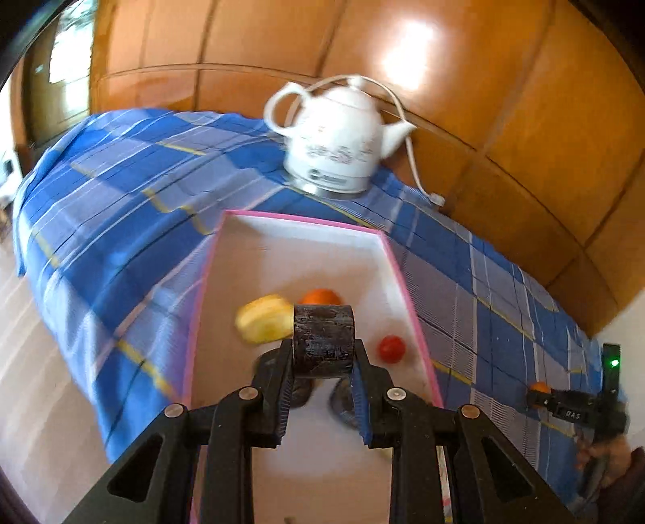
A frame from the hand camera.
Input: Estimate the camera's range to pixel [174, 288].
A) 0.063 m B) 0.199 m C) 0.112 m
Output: B
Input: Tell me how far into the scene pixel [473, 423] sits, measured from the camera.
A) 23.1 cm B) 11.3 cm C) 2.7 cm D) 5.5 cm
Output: D
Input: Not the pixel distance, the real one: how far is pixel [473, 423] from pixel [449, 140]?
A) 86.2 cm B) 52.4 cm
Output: B
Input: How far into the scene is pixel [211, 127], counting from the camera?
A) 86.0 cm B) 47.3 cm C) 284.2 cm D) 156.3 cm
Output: B
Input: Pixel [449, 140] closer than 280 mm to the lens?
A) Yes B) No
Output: B
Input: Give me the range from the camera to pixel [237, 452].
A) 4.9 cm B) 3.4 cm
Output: A
